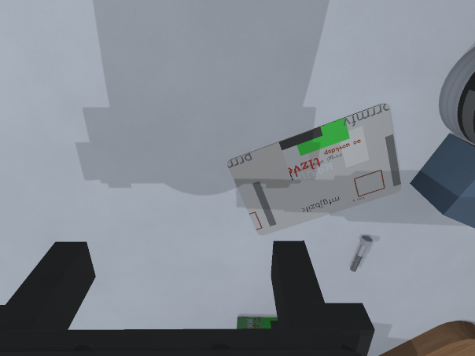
The cube at (456, 181) lies to the gripper's right.
Reaching the card means the fingers travel 2.7 inches right, 0.4 inches up and 2.3 inches forward.
Straight-line range from the fingertips to the bolt: 4.8 inches.
